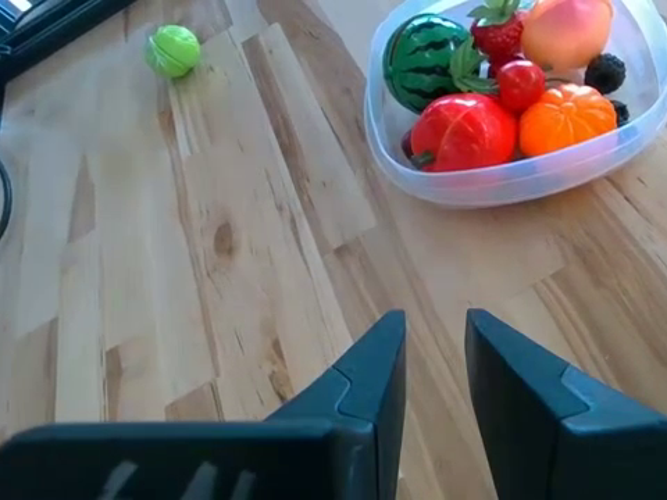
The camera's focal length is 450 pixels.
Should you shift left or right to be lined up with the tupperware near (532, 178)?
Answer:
right
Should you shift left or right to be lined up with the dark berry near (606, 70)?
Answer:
right
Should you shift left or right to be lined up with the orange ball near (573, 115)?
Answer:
right
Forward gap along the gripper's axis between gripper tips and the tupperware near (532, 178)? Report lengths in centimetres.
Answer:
15.3cm
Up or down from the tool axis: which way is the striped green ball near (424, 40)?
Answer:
up
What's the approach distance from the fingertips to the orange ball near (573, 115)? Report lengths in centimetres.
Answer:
17.0cm
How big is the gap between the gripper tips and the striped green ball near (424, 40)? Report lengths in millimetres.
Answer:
235mm
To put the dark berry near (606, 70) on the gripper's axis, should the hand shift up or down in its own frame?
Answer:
up
